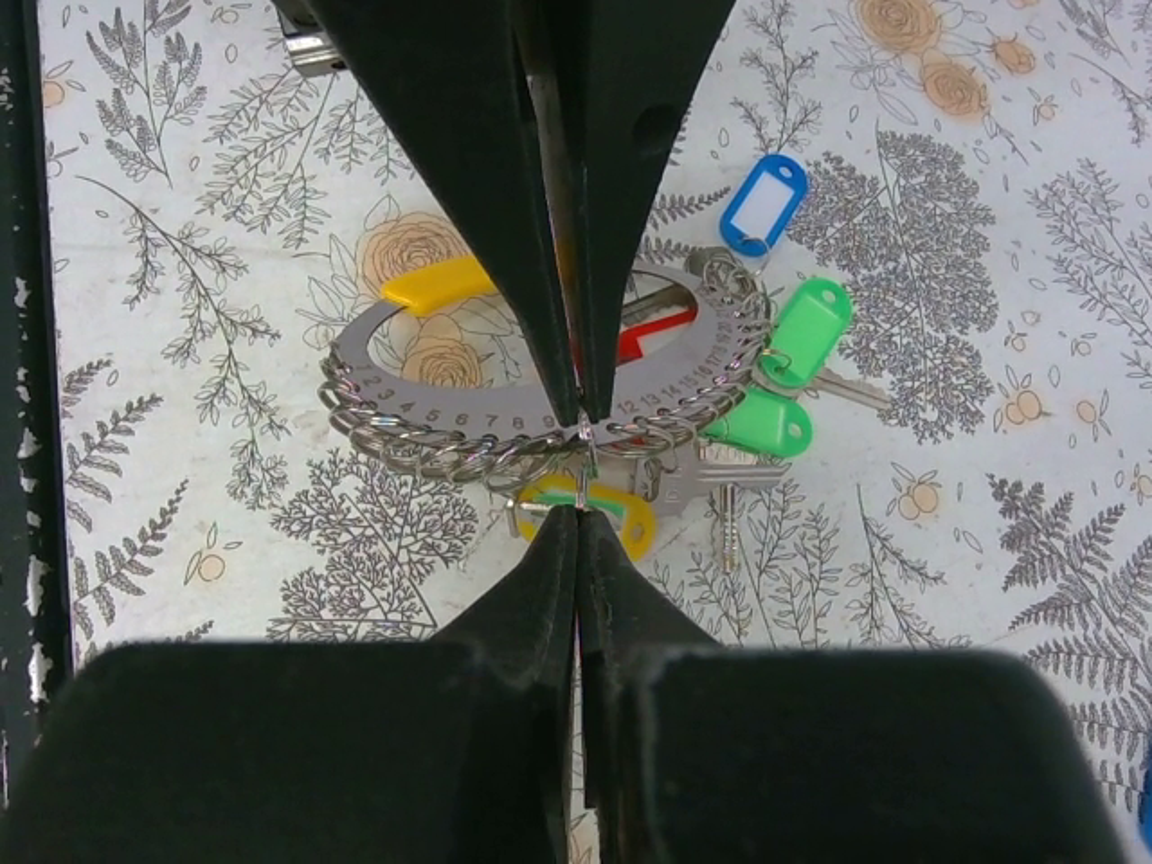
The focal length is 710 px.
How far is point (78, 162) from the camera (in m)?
0.232
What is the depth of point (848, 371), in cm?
25.3
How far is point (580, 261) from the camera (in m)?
0.126
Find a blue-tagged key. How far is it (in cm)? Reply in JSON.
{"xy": [762, 207], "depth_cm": 26.5}
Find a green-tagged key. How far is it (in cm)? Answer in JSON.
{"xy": [818, 314], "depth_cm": 25.2}
